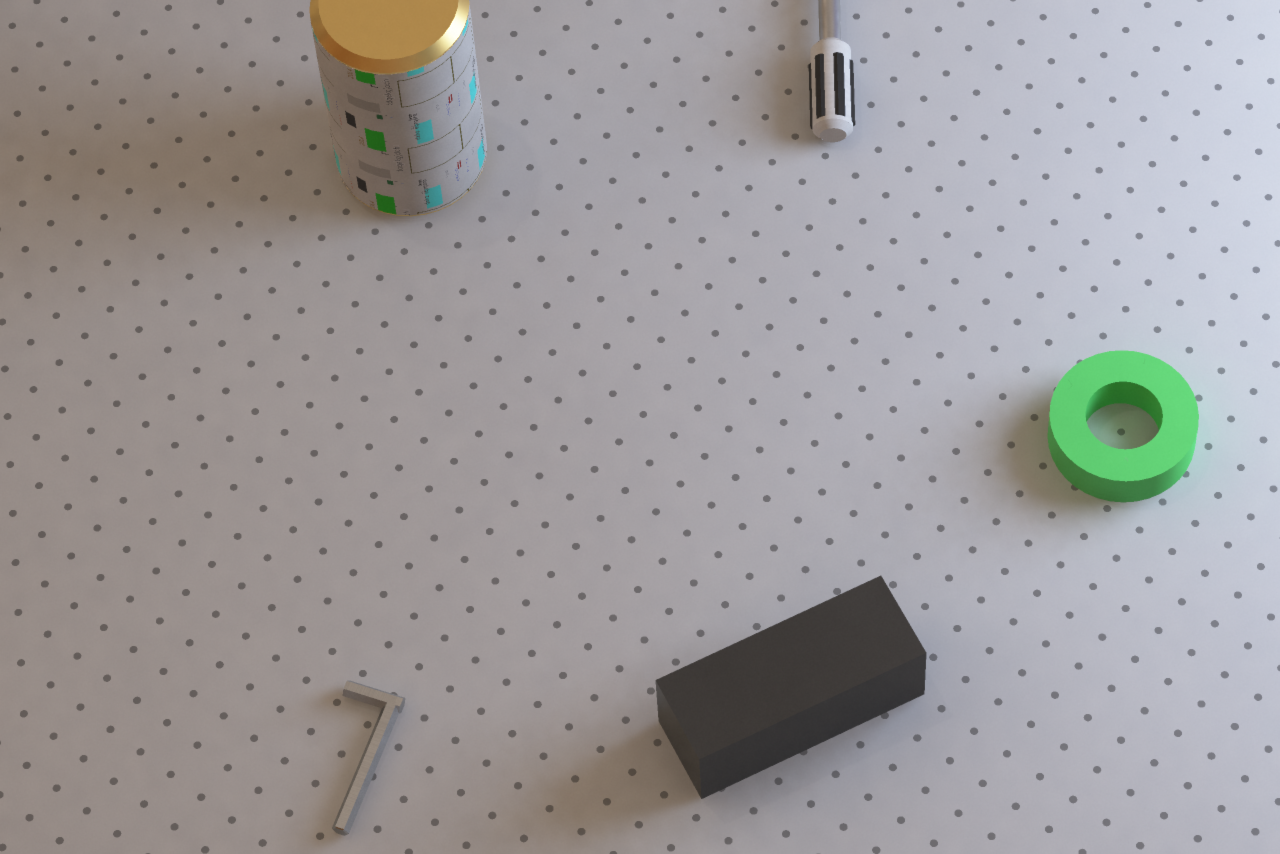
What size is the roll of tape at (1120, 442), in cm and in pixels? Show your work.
Actual size ~ 6.5 cm
Edge pixels: (1115, 501), (1130, 351)
Apparent size = sqrt((1130 - 1115)**2 + (501 - 351)**2) = 151 px
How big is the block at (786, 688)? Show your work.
Actual size ~ 10.7 cm
Edge pixels: (671, 743), (912, 629)
Apparent size = sqrt((912 - 671)**2 + (743 - 629)**2) = 267 px
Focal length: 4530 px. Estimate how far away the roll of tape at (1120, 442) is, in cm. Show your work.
Distance = focal length * actual size / apparent size = 4530 * 6.5 / 151 = 195.0 cm
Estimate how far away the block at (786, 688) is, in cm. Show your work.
Distance = focal length * actual size / apparent size = 4530 * 10.7 / 267 = 181.5 cm
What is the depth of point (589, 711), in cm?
184.2
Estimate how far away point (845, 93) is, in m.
1.959
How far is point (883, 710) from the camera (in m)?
1.834
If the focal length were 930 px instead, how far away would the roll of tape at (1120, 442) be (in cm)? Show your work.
Distance = focal length * actual size / apparent size = 930 * 6.5 / 151 = 40.0 cm
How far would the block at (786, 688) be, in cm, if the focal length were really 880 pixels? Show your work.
Distance = focal length * actual size / apparent size = 880 * 10.7 / 267 = 35.3 cm
